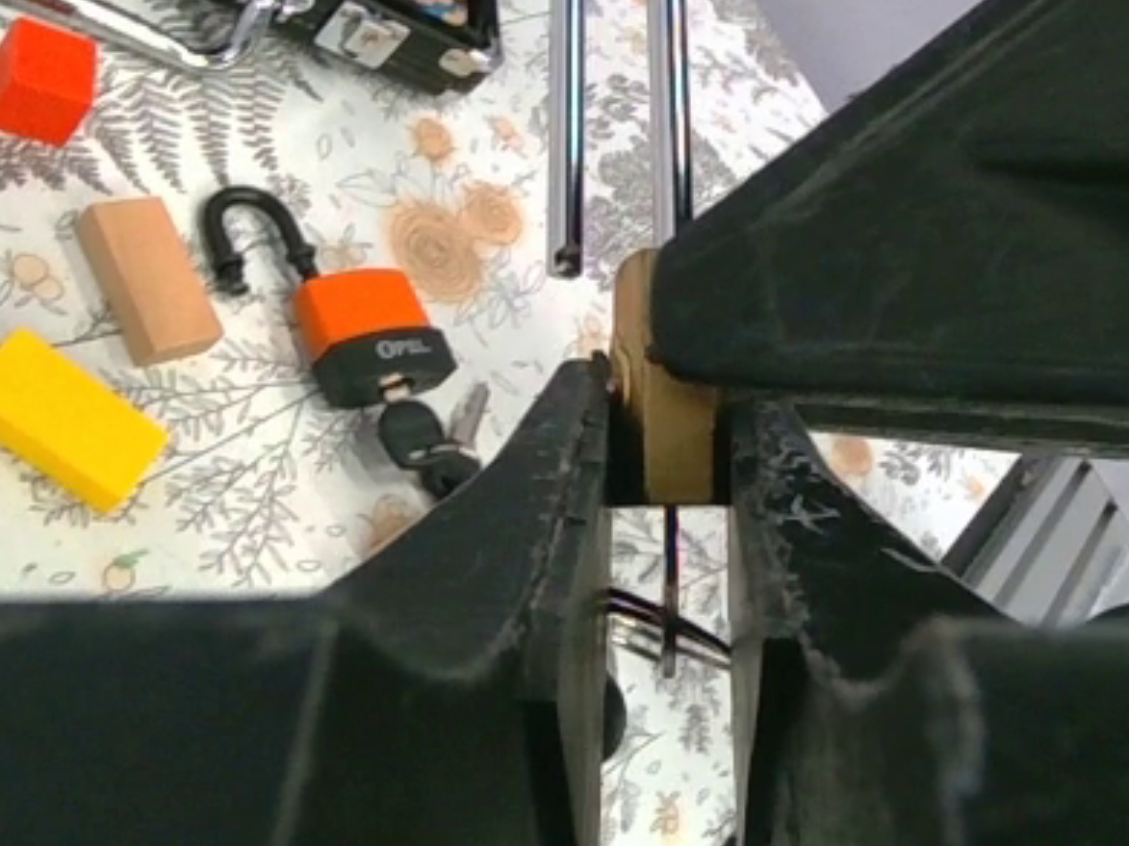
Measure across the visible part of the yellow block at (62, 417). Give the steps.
Real size ≈ 2.6 cm
Edges: (30, 463), (90, 378)
Size in pixels = √((90 − 30)² + (463 − 378)²) = 104 px
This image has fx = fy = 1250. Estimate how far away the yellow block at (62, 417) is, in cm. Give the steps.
Distance from the camera = focal length × real size / size in pixels = 1250 × 2.6 / 104 = 31.2 cm
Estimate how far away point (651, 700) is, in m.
0.438
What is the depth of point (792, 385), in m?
0.115
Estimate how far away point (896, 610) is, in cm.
7.8
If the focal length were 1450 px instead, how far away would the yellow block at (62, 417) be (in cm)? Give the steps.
Distance from the camera = focal length × real size / size in pixels = 1450 × 2.6 / 104 = 36.2 cm
